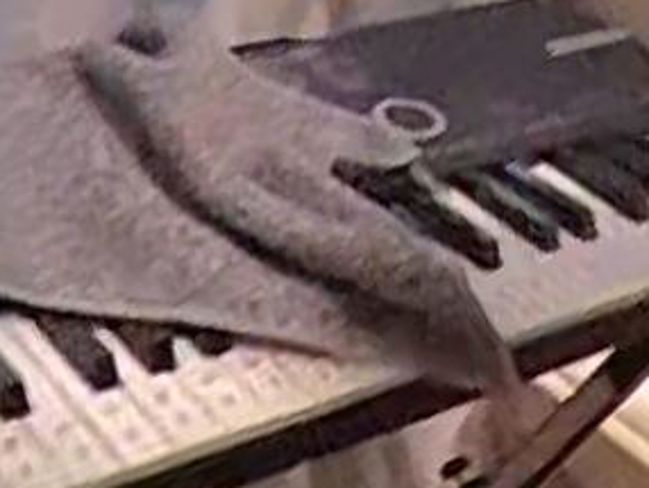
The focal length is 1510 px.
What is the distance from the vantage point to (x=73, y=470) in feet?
1.507

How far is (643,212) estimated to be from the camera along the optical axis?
0.677 meters

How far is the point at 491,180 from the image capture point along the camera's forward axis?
661 mm

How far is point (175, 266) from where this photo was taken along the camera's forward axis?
0.532 m

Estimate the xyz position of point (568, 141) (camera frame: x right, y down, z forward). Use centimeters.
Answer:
(11.1, -4.7, 69.8)

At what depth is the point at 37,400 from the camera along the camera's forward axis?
1.555 ft

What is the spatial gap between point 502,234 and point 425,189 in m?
0.037

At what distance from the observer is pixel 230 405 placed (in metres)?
0.500

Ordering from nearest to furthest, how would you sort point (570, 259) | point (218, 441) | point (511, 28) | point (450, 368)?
point (218, 441) → point (450, 368) → point (570, 259) → point (511, 28)

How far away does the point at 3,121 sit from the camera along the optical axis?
0.581 metres

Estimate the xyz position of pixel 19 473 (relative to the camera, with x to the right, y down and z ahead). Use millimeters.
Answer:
(-93, 70, 454)

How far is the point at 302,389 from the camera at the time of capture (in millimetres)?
518

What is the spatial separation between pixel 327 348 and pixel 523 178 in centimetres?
18.3

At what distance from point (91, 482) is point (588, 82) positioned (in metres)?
0.372

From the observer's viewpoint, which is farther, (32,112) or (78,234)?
(32,112)

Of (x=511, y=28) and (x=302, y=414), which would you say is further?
(x=511, y=28)

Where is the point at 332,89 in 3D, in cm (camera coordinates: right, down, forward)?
(0.4, -6.9, 67.9)

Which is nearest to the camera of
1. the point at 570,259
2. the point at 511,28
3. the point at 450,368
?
the point at 450,368

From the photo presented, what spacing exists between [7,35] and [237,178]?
0.361 meters

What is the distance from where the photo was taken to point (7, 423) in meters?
0.470

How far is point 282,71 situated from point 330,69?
2.7 centimetres

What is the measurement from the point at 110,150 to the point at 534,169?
0.680 feet
